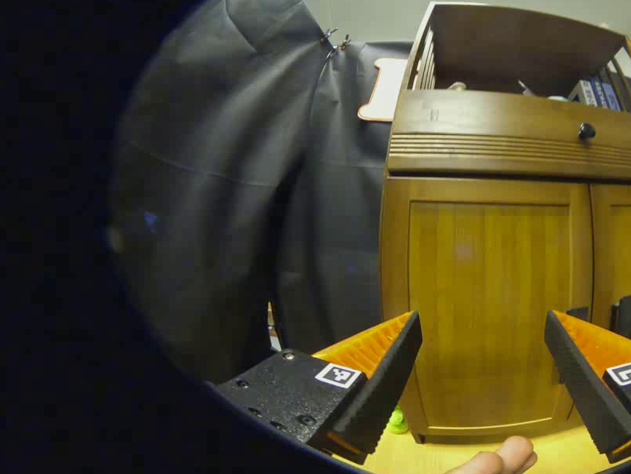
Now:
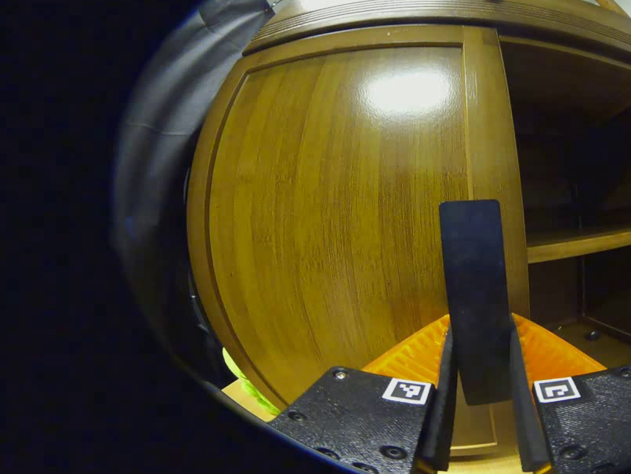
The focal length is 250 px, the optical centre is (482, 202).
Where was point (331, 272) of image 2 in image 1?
[501, 338]
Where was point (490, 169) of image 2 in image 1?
[579, 287]
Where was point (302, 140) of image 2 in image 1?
[485, 274]
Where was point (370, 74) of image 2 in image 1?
[519, 233]
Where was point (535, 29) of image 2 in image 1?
[610, 178]
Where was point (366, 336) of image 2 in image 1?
[512, 364]
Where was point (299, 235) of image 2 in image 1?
[486, 322]
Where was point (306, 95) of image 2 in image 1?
[480, 242]
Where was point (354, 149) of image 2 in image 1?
[517, 280]
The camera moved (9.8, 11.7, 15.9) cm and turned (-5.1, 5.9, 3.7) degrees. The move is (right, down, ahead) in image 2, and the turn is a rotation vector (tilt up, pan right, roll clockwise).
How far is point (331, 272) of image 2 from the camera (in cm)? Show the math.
Same point in image 1: (501, 338)
Lens distortion: too large to triangulate
Estimated depth ≈ 12.6 cm
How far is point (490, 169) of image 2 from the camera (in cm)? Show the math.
Same point in image 1: (579, 287)
Lens distortion: too large to triangulate
Estimated depth ≈ 15.8 cm
